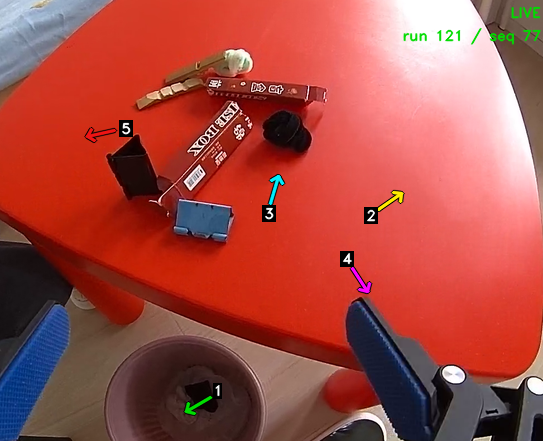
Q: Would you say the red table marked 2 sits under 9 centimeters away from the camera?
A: No.
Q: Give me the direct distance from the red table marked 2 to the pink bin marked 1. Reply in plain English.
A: roughly 51.3 centimeters
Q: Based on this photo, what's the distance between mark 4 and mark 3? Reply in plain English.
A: roughly 9.2 centimeters
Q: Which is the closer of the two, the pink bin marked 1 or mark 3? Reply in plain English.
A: Mark 3, I think.
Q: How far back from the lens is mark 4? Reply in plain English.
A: The camera is 18.4 centimeters from mark 4.
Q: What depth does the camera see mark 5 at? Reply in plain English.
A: Estimated at 24.2 centimeters.
